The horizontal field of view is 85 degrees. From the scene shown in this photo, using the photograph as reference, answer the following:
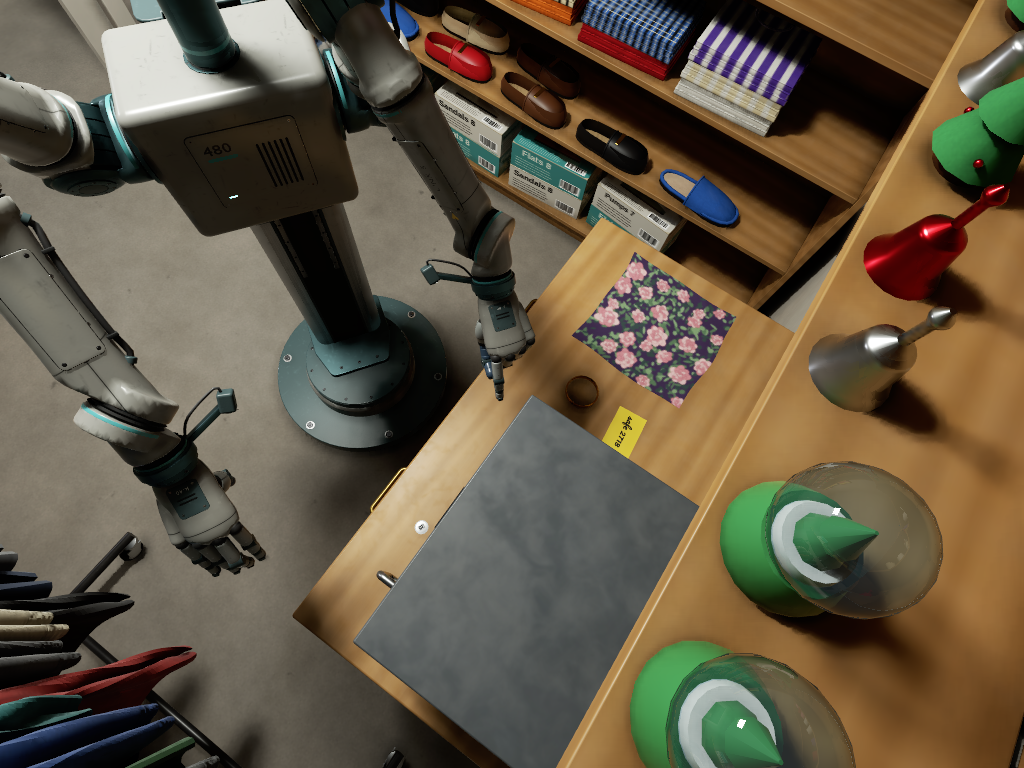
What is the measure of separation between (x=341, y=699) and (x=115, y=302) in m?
1.479

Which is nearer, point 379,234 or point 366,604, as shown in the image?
point 366,604

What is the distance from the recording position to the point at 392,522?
1010mm

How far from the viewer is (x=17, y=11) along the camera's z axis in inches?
91.06

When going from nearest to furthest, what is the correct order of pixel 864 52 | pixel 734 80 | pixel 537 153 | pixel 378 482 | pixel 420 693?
pixel 420 693 → pixel 864 52 → pixel 734 80 → pixel 378 482 → pixel 537 153

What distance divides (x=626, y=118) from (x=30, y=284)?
168.9 centimetres

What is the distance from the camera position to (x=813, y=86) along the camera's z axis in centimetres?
144.8

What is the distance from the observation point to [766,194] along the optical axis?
5.644 feet

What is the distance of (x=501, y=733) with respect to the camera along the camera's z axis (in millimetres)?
664

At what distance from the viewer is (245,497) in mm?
1700

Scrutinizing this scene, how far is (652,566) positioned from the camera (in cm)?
74.4

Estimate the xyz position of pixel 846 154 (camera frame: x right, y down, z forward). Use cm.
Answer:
(82.0, -56.3, 137.3)

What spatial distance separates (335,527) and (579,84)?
1569 mm

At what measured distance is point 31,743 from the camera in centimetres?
61.9

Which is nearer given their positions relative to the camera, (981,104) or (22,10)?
(981,104)

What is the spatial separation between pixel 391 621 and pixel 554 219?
169.7cm

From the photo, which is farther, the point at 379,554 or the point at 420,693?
the point at 379,554

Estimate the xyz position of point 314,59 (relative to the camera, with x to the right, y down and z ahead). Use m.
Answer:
(-0.256, -0.421, 0.726)

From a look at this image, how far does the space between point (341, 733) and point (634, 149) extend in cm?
183.9

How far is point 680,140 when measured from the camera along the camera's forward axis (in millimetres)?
1772

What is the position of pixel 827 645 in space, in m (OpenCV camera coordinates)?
(0.185, 0.154, 0.329)

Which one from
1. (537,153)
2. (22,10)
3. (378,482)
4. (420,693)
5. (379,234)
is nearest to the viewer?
(420,693)

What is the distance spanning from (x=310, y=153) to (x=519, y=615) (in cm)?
70.5
